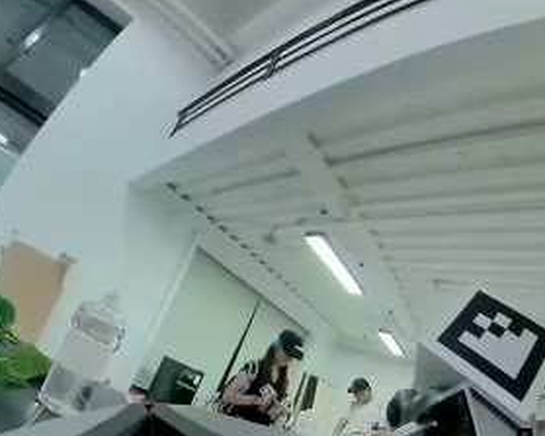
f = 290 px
The spot at pixel (153, 206) appears at a camera distance of three hundred forty-two centimetres.
Relative to the camera, the spot at pixel (24, 34) sits at a depth of two hundred sixty-one centimetres.
From the viewpoint of this photo, the spot at pixel (393, 331) is four hundred eighty-eight centimetres away.
The distance from the camera to the spot at pixel (243, 276) comes out to four hundred forty-nine centimetres.
Along the camera's viewing axis, the spot at pixel (292, 171) is two hundred eighty-three centimetres out.
